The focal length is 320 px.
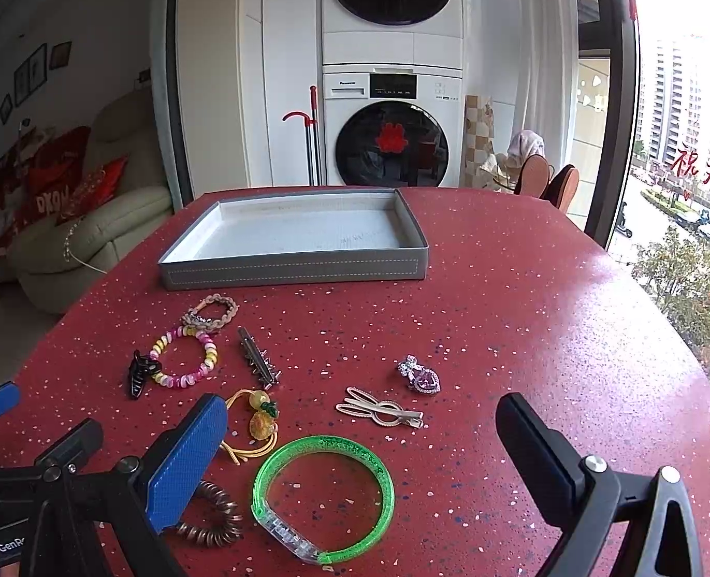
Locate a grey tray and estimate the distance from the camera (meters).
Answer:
[296,268], 0.312 meters

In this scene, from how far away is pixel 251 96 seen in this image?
1066 mm

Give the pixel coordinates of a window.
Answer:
(706, 185)

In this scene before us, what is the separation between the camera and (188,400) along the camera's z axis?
0.20 metres

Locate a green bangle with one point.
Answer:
(325, 496)

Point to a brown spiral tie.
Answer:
(214, 522)

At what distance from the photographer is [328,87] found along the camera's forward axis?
45.68 inches

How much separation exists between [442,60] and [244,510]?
1.49m

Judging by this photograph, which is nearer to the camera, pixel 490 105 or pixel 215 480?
pixel 215 480

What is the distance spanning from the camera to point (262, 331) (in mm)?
265

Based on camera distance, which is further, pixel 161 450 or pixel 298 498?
pixel 298 498

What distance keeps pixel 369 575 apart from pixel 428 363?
15.5 cm

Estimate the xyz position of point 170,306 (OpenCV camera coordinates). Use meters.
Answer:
(-0.197, 0.017, 0.299)

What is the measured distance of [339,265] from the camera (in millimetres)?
312

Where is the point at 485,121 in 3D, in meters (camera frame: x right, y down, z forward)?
(0.597, -0.782, 1.243)

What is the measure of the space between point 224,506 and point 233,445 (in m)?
0.05

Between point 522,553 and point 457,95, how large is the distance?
1463 mm

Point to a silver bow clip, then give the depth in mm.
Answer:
(379,410), 193 mm

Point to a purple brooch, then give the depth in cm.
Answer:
[421, 377], 20.9 cm

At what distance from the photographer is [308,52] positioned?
1090mm

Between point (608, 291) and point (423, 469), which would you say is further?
point (608, 291)

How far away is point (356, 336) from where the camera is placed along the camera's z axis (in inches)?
10.17

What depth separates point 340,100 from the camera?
1.19 m
